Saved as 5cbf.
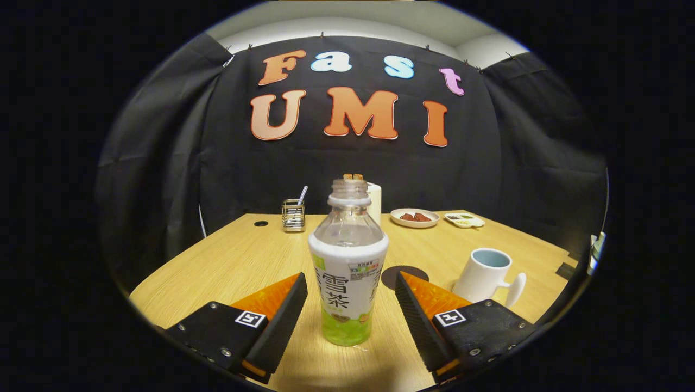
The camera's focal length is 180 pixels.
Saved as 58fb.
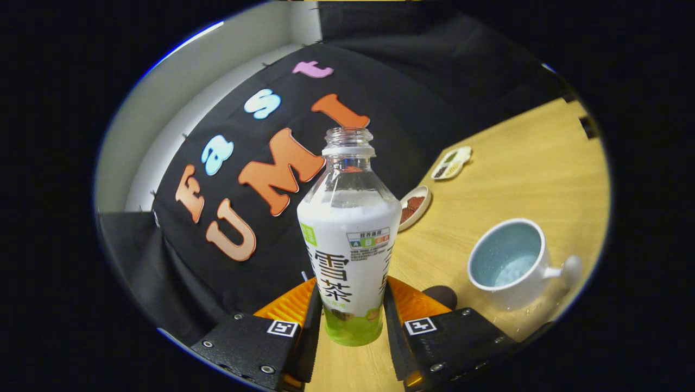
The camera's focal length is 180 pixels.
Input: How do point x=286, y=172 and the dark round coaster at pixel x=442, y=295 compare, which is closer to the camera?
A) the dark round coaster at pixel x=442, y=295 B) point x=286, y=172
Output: A)
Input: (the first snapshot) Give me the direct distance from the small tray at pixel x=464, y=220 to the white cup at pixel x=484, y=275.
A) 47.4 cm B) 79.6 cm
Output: A)
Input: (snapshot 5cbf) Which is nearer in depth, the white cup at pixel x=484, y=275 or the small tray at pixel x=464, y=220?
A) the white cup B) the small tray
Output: A)
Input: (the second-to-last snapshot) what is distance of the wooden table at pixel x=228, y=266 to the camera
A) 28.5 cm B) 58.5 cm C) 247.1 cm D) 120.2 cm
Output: A)
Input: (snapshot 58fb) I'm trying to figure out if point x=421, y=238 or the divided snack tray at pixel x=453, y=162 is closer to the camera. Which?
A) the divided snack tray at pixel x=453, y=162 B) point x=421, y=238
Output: B)
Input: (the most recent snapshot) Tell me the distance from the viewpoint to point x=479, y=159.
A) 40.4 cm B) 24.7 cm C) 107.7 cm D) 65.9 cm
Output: A)
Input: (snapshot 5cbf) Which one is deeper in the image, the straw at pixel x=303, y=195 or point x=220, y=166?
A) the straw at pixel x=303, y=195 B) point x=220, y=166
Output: B)
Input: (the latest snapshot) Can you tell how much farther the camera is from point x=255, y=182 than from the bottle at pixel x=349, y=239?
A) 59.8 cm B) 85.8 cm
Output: A)
